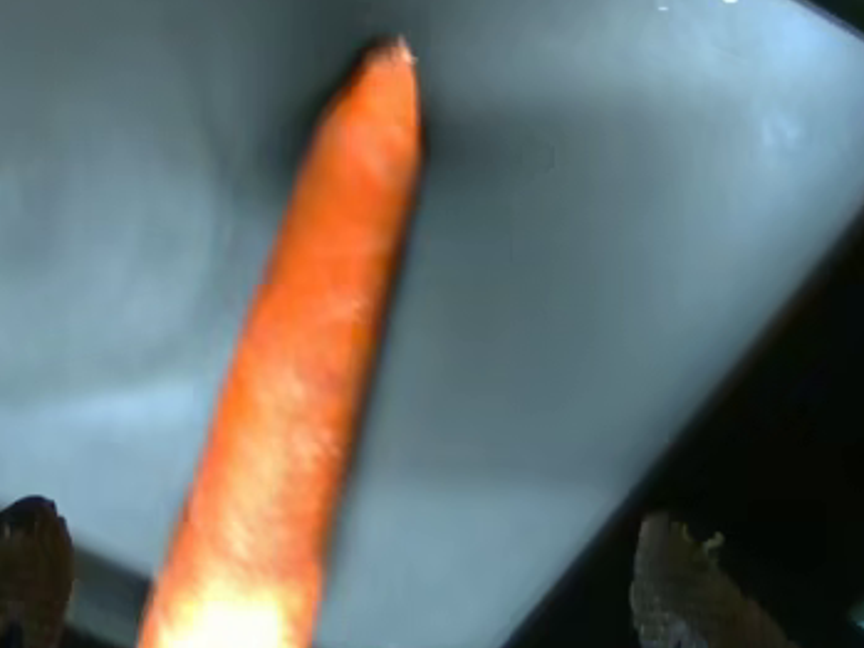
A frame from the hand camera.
Measured at the fingertips, my distance to the carrot at 233,604 is 4.9 centimeters.
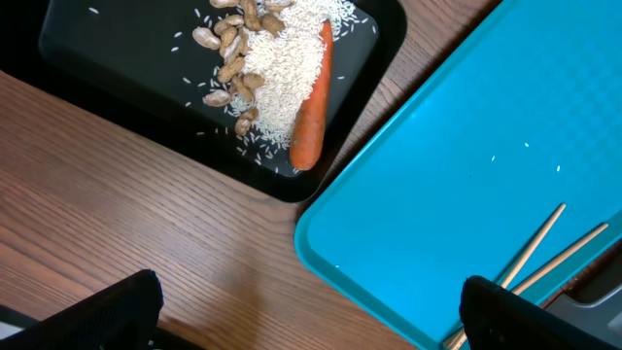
Measured at the fingertips, my distance to the black tray at 61,62 is 29.5 centimeters.
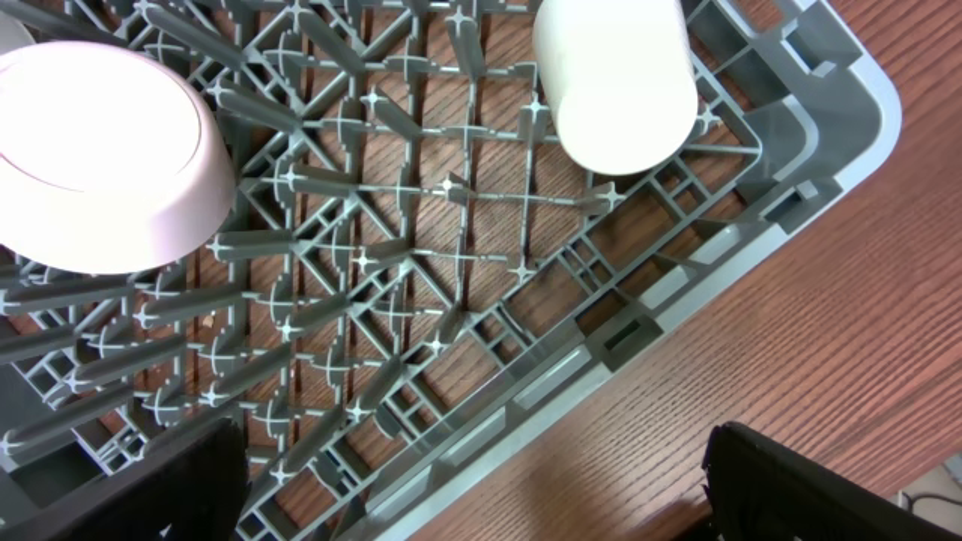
Measured at the fingertips, my distance to the grey dish rack at 797,90 is 23.9 centimeters.
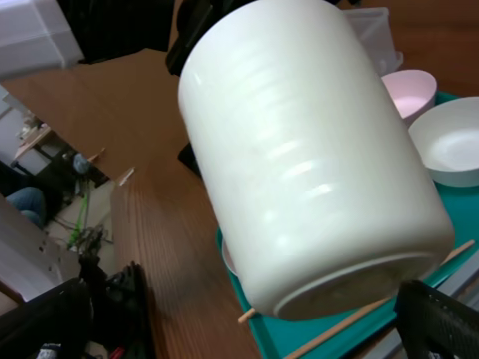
Measured at the fingertips, my distance to the white cup at 337,228 is 3.4 centimeters.
